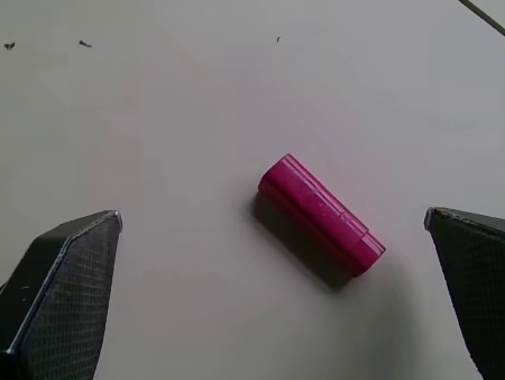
> Determine the length of the cap. I need it in centimeters.
around 3.3 cm
> Give your best guess for how wide the cap is. I need it in centimeters.
around 1.0 cm
> Estimate how far from the lens the cap is. I need it in centimeters.
around 10.4 cm
